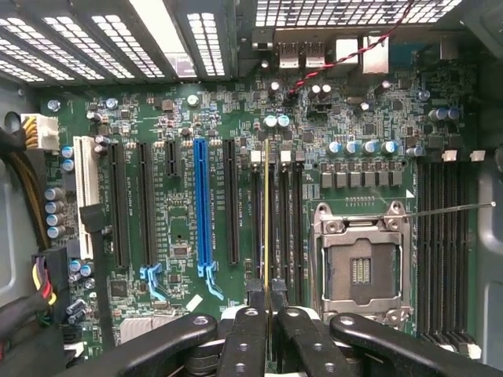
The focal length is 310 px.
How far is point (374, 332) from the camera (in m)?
0.094
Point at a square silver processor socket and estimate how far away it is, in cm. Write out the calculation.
Position in the image: (360, 263)
Edges: (309, 262), (410, 264)
Size in the image = √((410 − 309)² + (264 − 262)²) = 101 px
Real size ≈ 7.7 cm
Distance = focal length × real size / size in the image = 310 × 7.7 / 101 = 23.6 cm
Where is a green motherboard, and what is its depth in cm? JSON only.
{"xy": [181, 126], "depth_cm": 22.6}
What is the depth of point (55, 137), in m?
0.219
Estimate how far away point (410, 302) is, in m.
0.237
